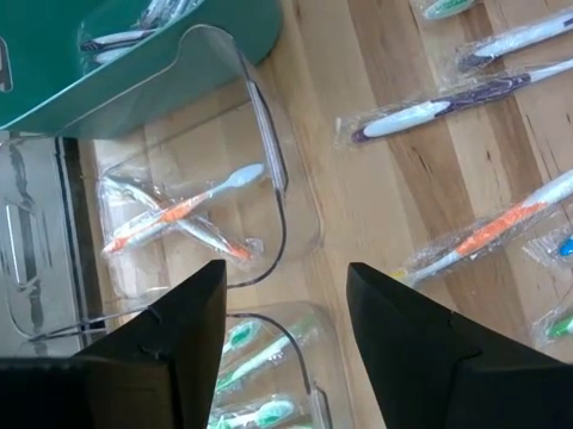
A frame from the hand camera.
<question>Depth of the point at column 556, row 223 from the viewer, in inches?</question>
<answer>10.2 in</answer>
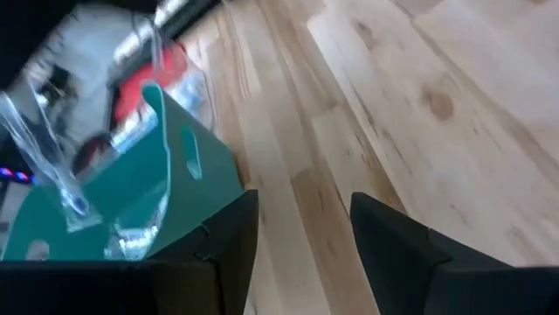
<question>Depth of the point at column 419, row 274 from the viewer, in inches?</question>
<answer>2.5 in</answer>
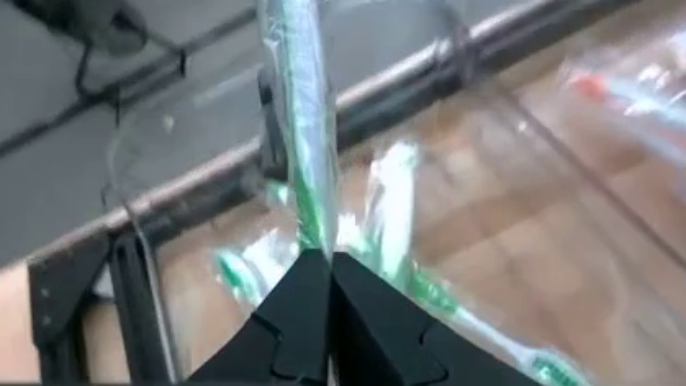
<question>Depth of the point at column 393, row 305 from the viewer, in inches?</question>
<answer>3.2 in</answer>
